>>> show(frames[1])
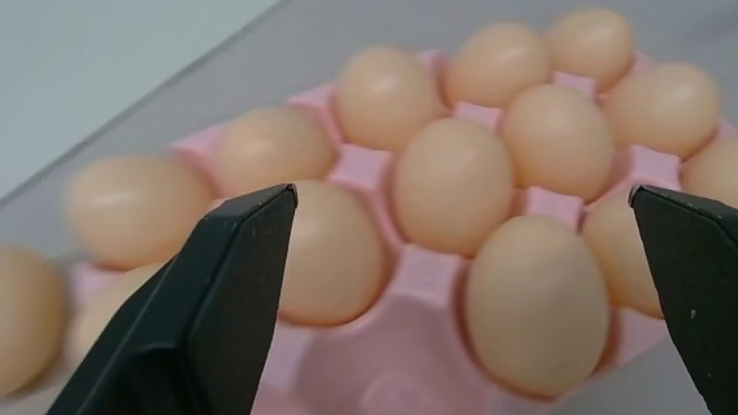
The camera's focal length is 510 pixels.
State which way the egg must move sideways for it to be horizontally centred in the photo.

Left

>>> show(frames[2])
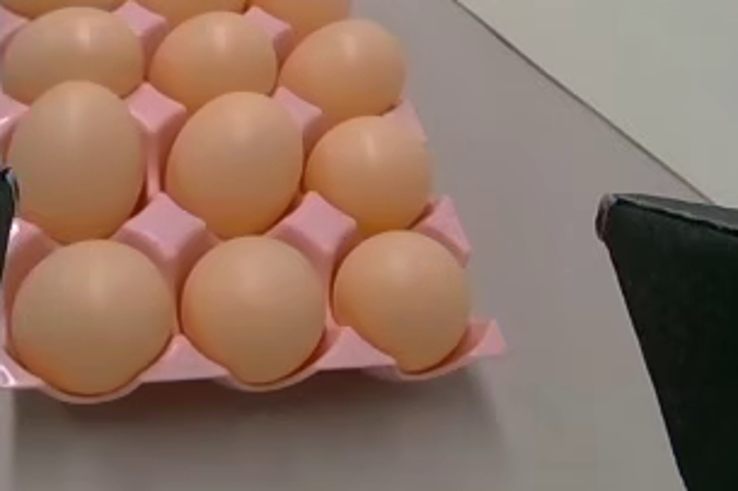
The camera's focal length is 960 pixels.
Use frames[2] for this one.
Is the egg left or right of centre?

Left

